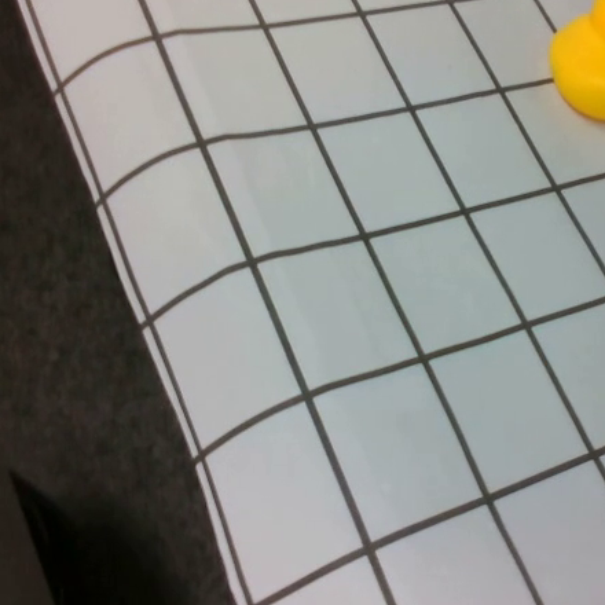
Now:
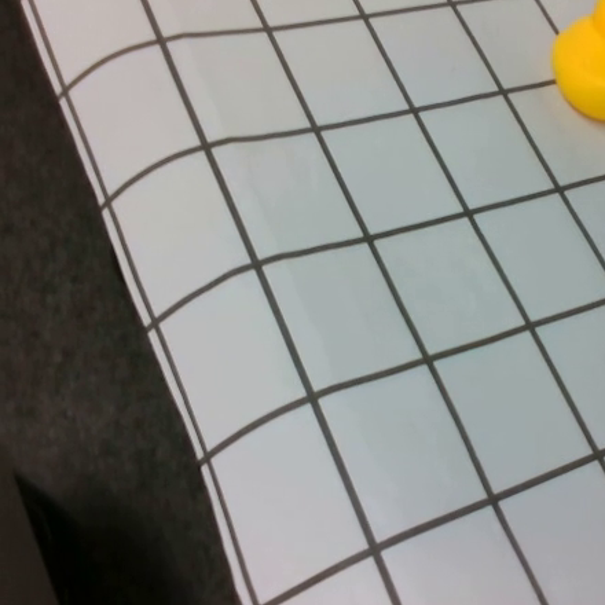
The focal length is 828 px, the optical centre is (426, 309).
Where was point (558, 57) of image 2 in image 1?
[556, 55]
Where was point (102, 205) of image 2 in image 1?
[97, 202]
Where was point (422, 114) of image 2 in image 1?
[419, 112]
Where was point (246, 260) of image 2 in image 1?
[241, 258]
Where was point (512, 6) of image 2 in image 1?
[509, 4]
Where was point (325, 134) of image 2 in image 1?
[321, 131]
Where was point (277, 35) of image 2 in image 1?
[273, 32]
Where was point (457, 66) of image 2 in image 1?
[454, 64]
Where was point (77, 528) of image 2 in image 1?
[73, 527]
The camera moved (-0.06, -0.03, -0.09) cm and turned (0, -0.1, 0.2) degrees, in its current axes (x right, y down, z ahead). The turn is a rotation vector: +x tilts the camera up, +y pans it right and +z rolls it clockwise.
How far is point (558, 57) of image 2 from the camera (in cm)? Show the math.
Match in image 1: (556, 55)
Lens distortion: small
Corrected for the turn = (556, 55) rotated by (0, 0.1, -0.2) degrees = (557, 54)
Parallax in y = 54 - 57 = -3 px, too small to triangulate
Estimated depth ≈ 32.9 cm
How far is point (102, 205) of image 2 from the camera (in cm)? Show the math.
Match in image 1: (97, 202)
Lens distortion: small
Corrected for the turn = (97, 202) rotated by (0, 0.1, -0.2) degrees = (98, 203)
Parallax in x = 98 - 102 = -4 px, too small to triangulate
Estimated depth ≈ 27.0 cm
